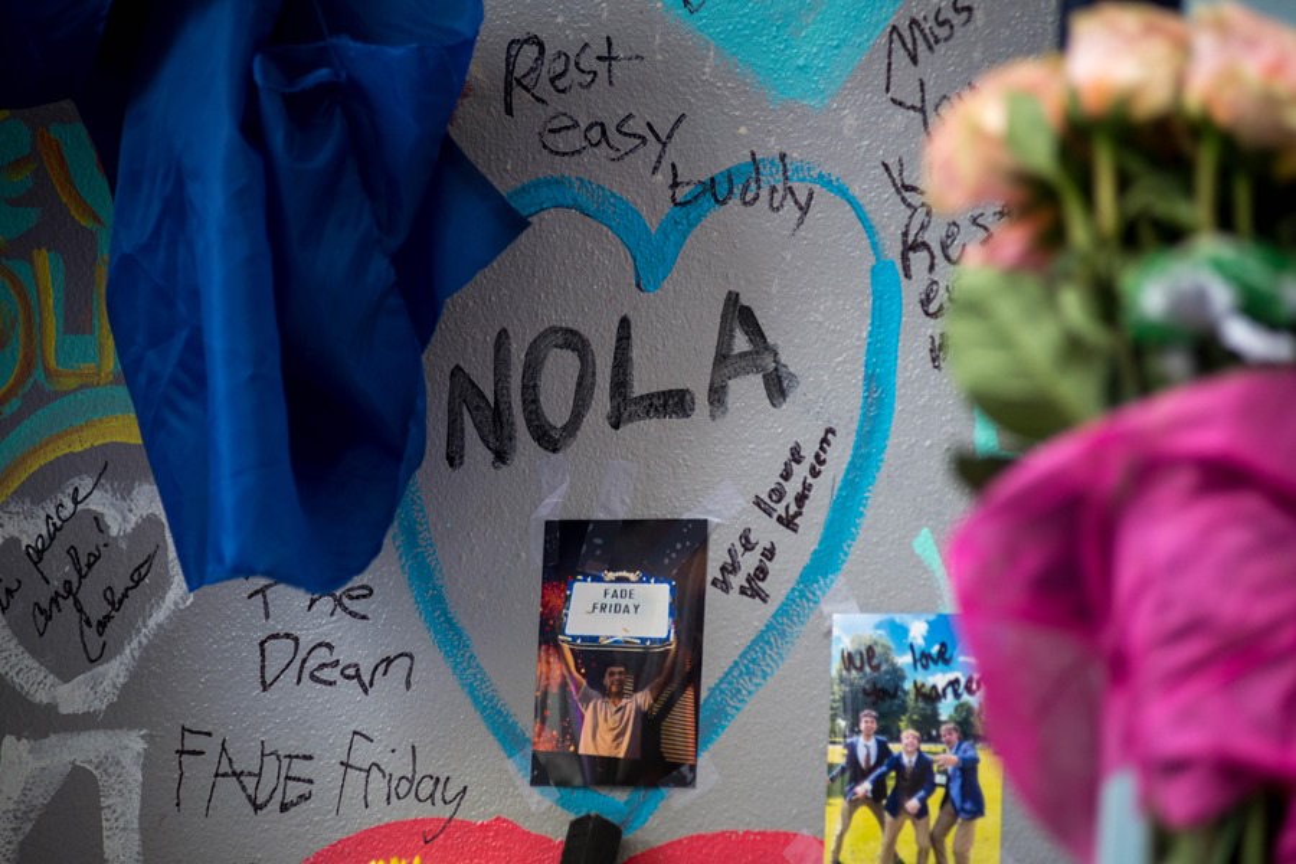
Operator: So which is larger, the taped photograph at x=618, y=653 or else the peach rose at x=984, y=136?
Robot: the taped photograph
Operator: What's the grasp width for the taped photograph at x=618, y=653?
Robot: 8.8 cm
Operator: quick check: the taped photograph at x=618, y=653 or the green leaf at x=1021, y=354 closer to cam?
Robot: the green leaf
